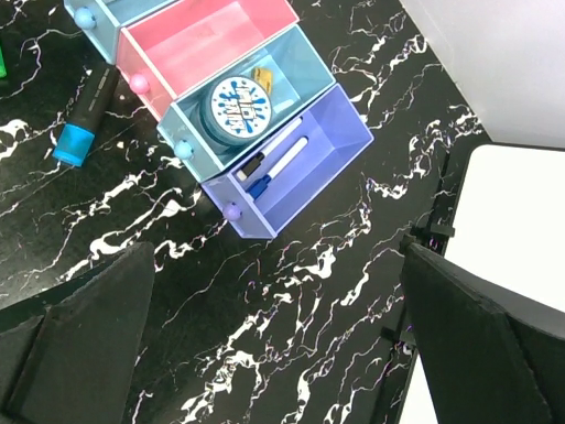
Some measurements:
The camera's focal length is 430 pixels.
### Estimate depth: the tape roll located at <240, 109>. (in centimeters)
40.3

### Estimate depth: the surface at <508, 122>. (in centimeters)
63.1

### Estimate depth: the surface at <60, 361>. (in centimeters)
8.8

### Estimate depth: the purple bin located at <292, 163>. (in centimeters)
49.9

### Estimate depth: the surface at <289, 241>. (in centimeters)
49.2

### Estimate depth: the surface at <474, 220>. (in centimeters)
56.4

